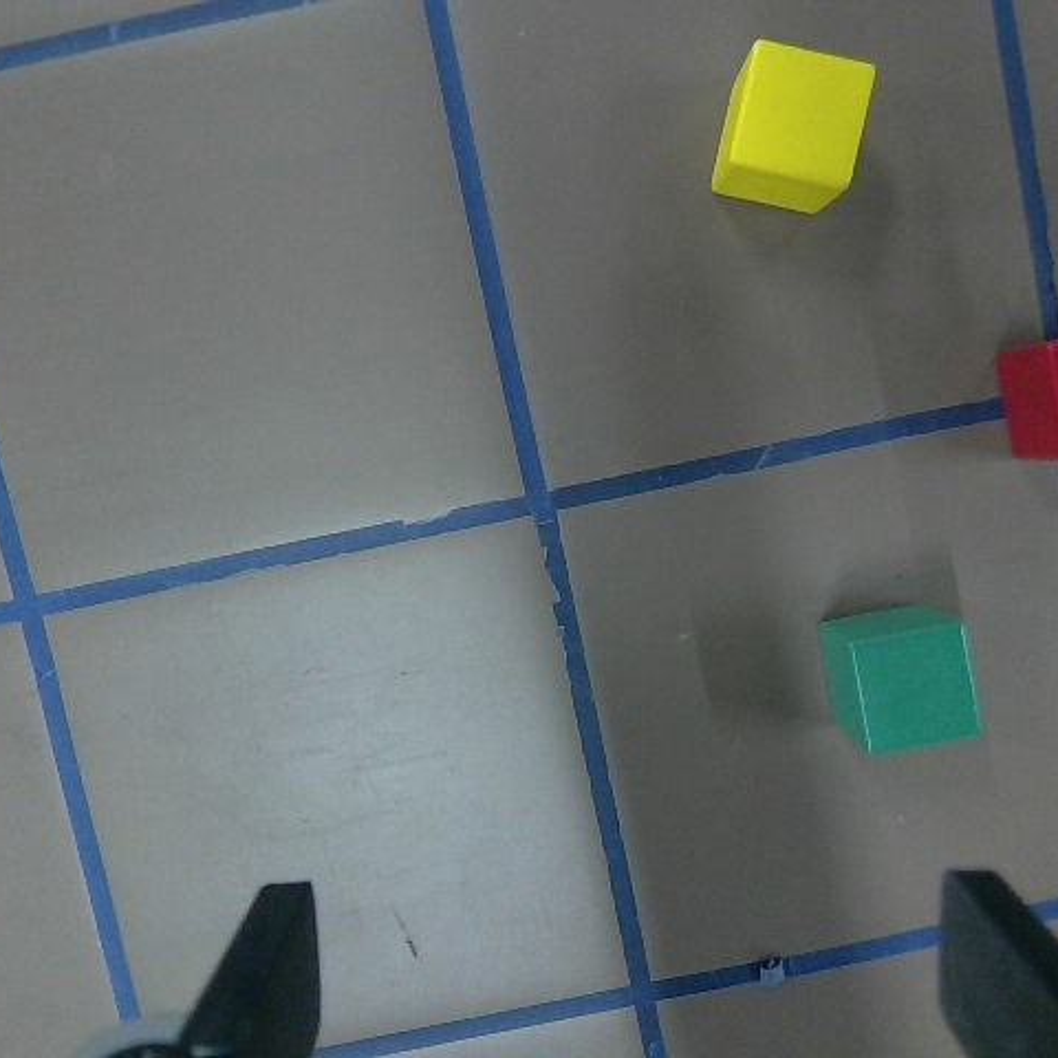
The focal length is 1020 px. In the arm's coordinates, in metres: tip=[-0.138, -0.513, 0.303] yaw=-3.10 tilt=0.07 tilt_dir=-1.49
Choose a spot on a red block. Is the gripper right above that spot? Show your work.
Red block: at (1052, 413)
Where the gripper would land: (576, 626)
Offset right in the picture ≈ 0.198 m
Offset up in the picture ≈ 0.090 m
Picture right, in the arm's axes = (cos(yaw), sin(yaw)) = (cos(-3.10), sin(-3.10)) = (-0.999, -0.042)
Picture up, in the arm's axes = (-sin(yaw), cos(yaw)) = (0.042, -0.999)
Move = offset right · picture right + offset up · picture up = 0.198 · (-0.999, -0.042) + 0.090 · (0.042, -0.999) = (-0.194, -0.098) m
New position = tip + move = (-0.138, -0.513) + (-0.194, -0.098) = (-0.332, -0.611) m
Length of the move = √((-0.194)² + (-0.098)²) = 0.217 m
Lined up (within 0.02 m)? 0.217 ≥ 0.02, so no
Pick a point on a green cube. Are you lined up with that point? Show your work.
Green cube: at (895, 662)
Where the gripper would land: (576, 626)
Offset right in the picture ≈ 0.131 m
Offset up in the picture ≈ -0.011 m
Picture right, in the arm's axes = (cos(yaw), sin(yaw)) = (cos(-3.10), sin(-3.10)) = (-0.999, -0.042)
Picture up, in the arm's axes = (-sin(yaw), cos(yaw)) = (0.042, -0.999)
Move = offset right · picture right + offset up · picture up = 0.131 · (-0.999, -0.042) + (-0.011) · (0.042, -0.999) = (-0.131, 0.005) m
New position = tip + move = (-0.138, -0.513) + (-0.131, 0.005) = (-0.269, -0.508) m
Length of the move = √((-0.131)² + 0.005²) = 0.131 m
Lined up (within 0.02 m)? 0.131 ≥ 0.02, so no
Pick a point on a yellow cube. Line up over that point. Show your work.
Yellow cube: at (796, 109)
Where the gripper would land: (576, 626)
Offset right in the picture ≈ 0.089 m
Offset up in the picture ≈ 0.209 m
Picture right, in the arm's axes = (cos(yaw), sin(yaw)) = (cos(-3.10), sin(-3.10)) = (-0.999, -0.042)
Picture up, in the arm's axes = (-sin(yaw), cos(yaw)) = (0.042, -0.999)
Move = offset right · picture right + offset up · picture up = 0.089 · (-0.999, -0.042) + 0.209 · (0.042, -0.999) = (-0.080, -0.213) m
New position = tip + move = (-0.138, -0.513) + (-0.080, -0.213) = (-0.218, -0.726) m
Length of the move = √((-0.080)² + (-0.213)²) = 0.228 m
Lined up before the move (within 0.02 m)? 0.228 ≥ 0.02, so no
